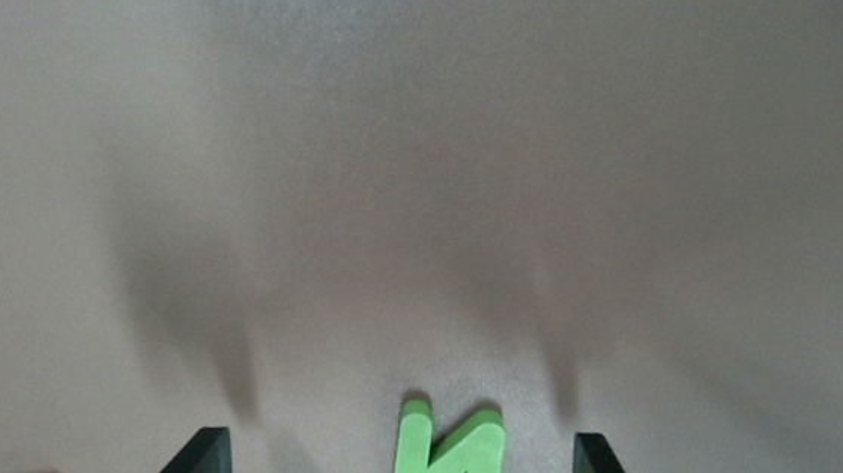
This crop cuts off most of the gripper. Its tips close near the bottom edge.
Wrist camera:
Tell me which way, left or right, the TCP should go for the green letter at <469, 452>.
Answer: right
